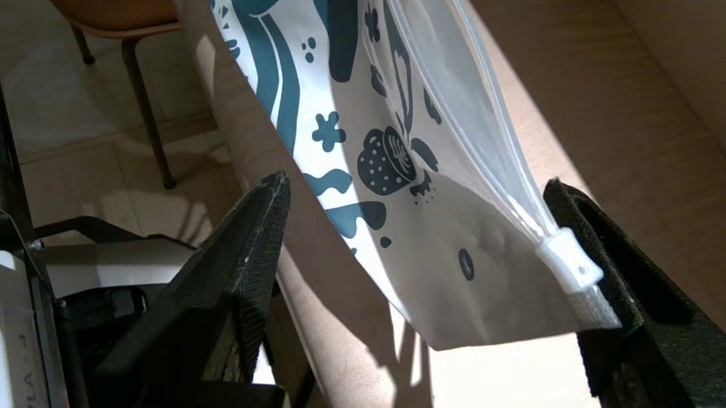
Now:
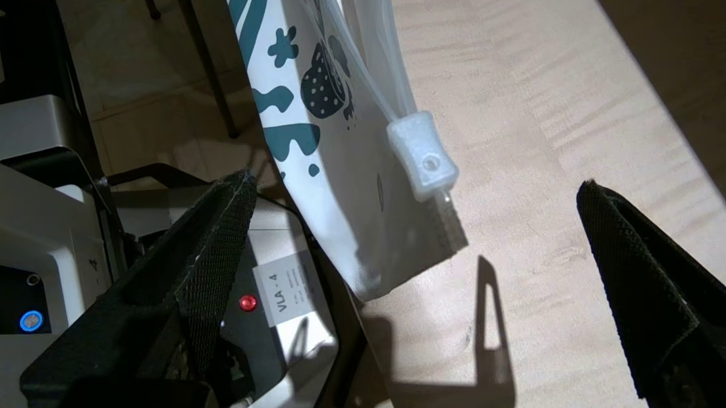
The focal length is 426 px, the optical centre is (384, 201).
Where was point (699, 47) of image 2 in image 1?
[611, 136]
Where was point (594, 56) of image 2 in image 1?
[529, 142]
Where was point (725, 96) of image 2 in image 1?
[633, 178]
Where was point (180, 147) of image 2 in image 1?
[108, 197]
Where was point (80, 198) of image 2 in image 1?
[11, 265]
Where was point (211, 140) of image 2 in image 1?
[144, 191]
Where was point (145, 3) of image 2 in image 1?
[78, 48]
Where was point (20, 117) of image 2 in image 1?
out of view
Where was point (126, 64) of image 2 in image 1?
[52, 109]
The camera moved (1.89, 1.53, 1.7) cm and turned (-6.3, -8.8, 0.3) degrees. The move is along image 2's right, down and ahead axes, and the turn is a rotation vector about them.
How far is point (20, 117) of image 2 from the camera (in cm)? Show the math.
In image 1: out of view, so can't triangulate
Estimated depth ≈ 35.8 cm
